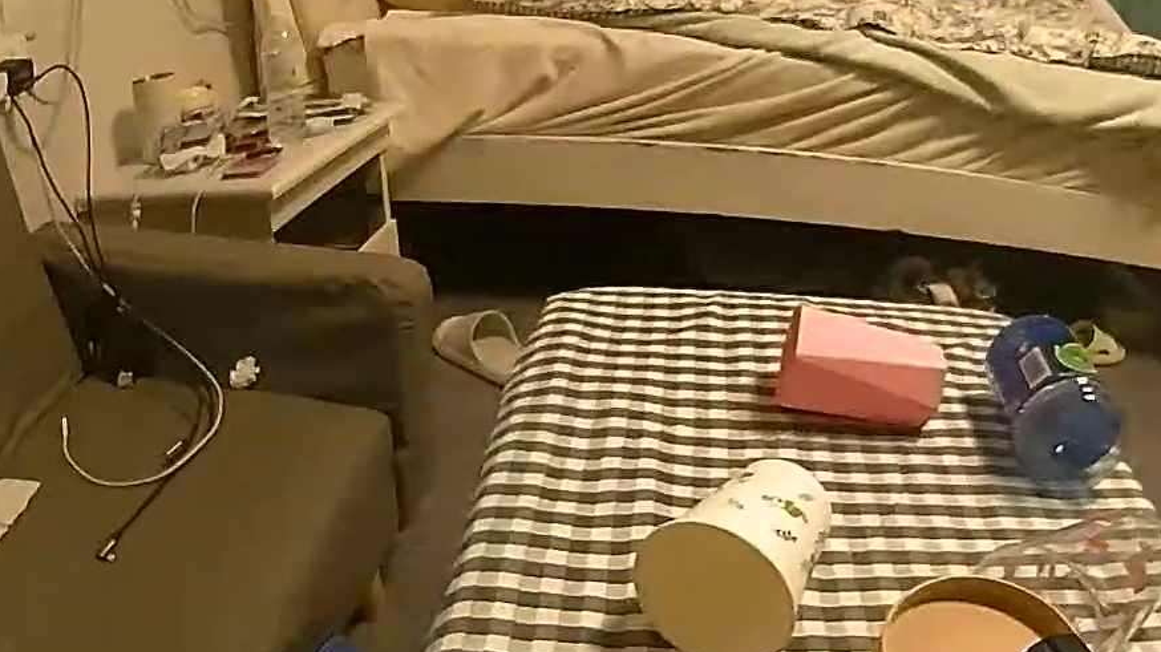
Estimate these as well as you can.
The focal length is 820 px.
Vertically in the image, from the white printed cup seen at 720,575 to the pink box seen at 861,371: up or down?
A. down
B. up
B.

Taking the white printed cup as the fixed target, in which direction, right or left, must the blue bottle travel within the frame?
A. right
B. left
B.

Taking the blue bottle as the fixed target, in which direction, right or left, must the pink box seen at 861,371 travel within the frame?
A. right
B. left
A.

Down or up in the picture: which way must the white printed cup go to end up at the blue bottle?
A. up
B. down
A.

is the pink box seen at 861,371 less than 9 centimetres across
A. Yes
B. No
A.

